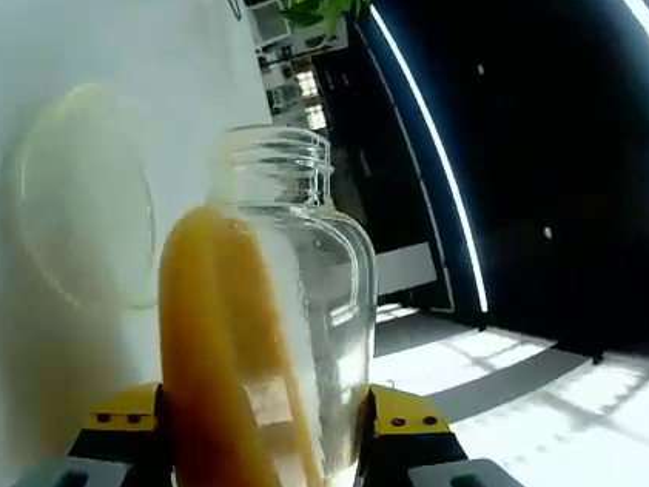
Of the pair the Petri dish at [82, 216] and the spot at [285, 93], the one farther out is the spot at [285, 93].
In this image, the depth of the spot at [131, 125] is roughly 15 centimetres.
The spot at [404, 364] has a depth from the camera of 341 centimetres.
